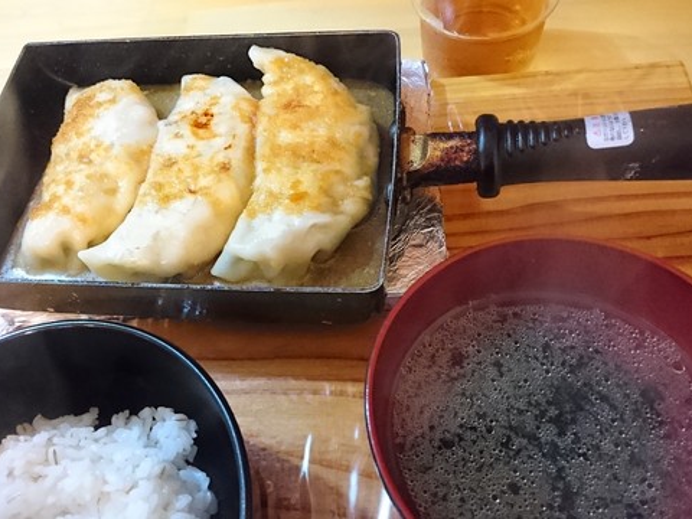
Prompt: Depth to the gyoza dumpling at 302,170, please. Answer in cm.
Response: 42.8 centimeters

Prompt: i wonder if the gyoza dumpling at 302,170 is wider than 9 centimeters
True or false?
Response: false

